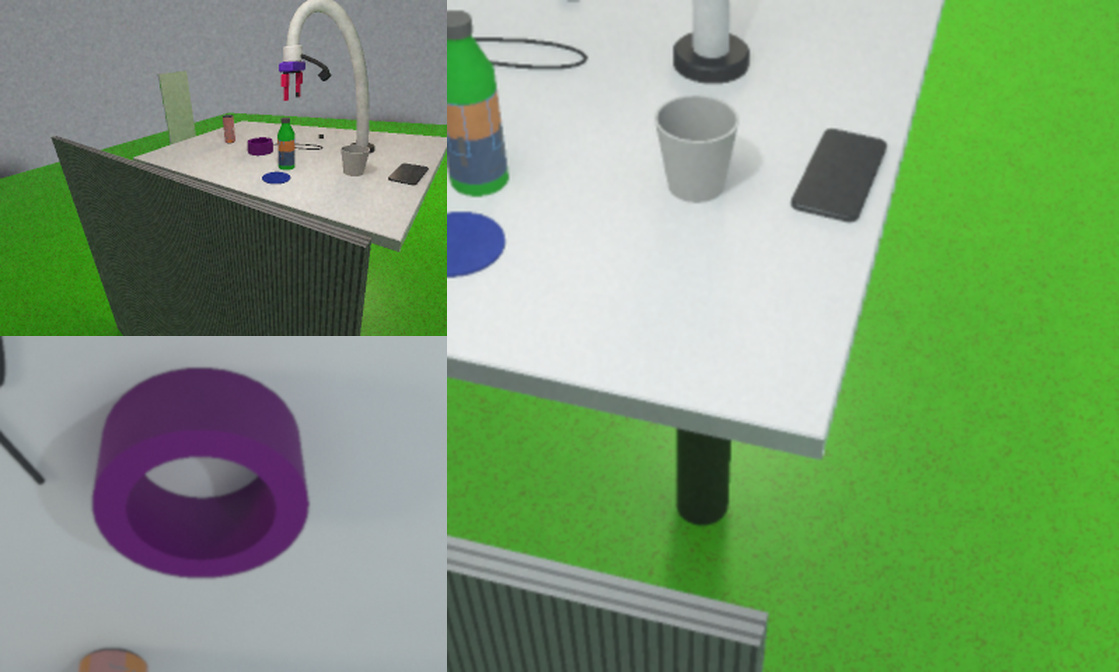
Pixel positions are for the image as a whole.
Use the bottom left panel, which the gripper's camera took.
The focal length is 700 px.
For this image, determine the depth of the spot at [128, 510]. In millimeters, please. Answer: 361mm
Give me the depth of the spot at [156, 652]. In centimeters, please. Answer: 53.8cm
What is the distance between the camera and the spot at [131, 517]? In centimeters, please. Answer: 36.5cm
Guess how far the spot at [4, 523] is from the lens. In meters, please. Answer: 0.429m
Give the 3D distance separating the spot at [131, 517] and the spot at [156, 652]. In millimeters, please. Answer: 204mm
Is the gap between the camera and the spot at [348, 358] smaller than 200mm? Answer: nope
